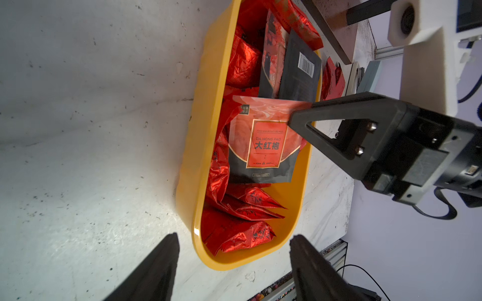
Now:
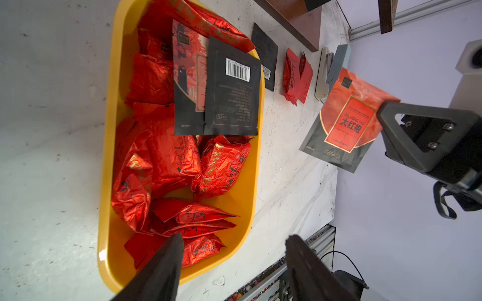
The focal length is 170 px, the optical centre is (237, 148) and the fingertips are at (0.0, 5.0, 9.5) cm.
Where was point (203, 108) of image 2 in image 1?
[276, 96]
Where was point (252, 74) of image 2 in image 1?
[315, 71]
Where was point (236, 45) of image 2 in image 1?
[308, 41]
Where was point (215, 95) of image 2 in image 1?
[288, 85]
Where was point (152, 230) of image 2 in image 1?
[228, 205]
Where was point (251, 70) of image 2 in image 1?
[314, 67]
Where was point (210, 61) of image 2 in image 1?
[288, 52]
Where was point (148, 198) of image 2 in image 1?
[229, 172]
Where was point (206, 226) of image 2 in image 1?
[264, 212]
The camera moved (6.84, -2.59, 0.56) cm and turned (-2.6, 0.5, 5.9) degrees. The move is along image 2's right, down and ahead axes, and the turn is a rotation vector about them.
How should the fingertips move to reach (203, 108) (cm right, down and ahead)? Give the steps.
Same point in image 1: (276, 96)
Lens distortion: small
Corrected for the turn = (276, 96) rotated by (2.6, -0.5, -5.9) degrees = (269, 84)
Parallax in x = 269 − 203 = 66 px
Pixels from centre = 269 − 237 = 32 px
Depth = (focal length × move right − pixels from centre × move ahead) / parallax = (170 × 6.84 − 32 × 0.56) / 66 = (1162.8 − 17.92) / 66 = 1144.88 / 66 = 17.3 cm
Right of the camera ≈ -3.4 cm
Down from the camera ≈ -3.8 cm
From the fingertips = (right, down, depth) − fingertips = (-3.4, -3.8, 17.3) − (0.0, 5.0, 9.5) = (-3.4, -8.8, 7.8) cm
Between the fingers? no
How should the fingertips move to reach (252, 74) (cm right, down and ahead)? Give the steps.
Same point in image 1: (315, 71)
Lens distortion: small
Corrected for the turn = (315, 71) rotated by (2.6, -0.5, -5.9) degrees = (306, 54)
Parallax in x = 306 − 252 = 54 px
Pixels from centre = 306 − 237 = 69 px
Depth = (focal length × move right − pixels from centre × move ahead) / parallax = (170 × 6.84 − 69 × 0.56) / 54 = (1162.8 − 38.64) / 54 = 1124.16 / 54 = 20.8 cm
Right of the camera ≈ 1.9 cm
Down from the camera ≈ -8.5 cm
From the fingertips = (right, down, depth) − fingertips = (1.9, -8.5, 20.8) − (0.0, 5.0, 9.5) = (1.9, -13.5, 11.3) cm
Between the fingers? no
